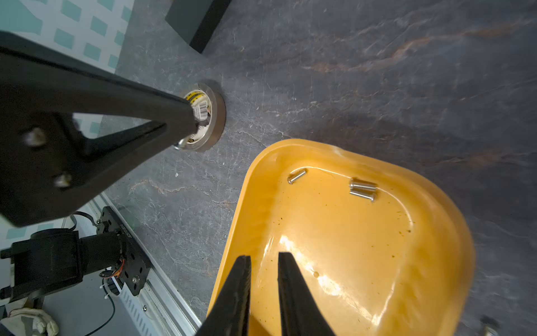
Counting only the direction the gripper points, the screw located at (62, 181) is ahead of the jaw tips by 0.4 in.
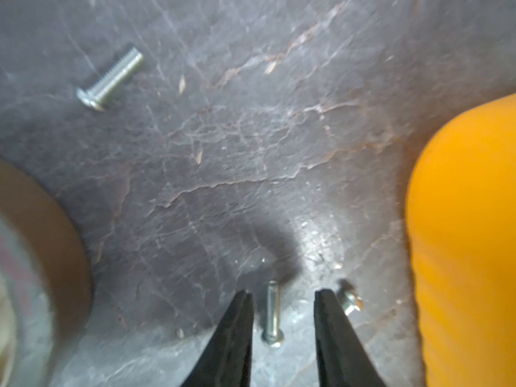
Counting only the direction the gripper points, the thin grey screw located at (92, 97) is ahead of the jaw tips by 0.9 in.
